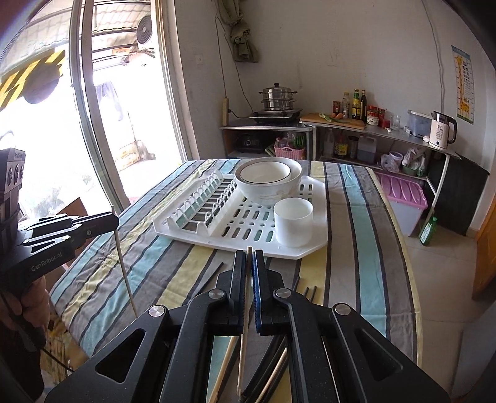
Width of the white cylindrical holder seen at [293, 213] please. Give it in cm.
6.3

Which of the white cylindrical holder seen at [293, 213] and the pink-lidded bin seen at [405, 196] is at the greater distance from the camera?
pink-lidded bin

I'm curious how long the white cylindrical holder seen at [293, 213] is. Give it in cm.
8.9

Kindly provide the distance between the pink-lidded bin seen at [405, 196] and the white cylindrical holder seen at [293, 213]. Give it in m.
1.228

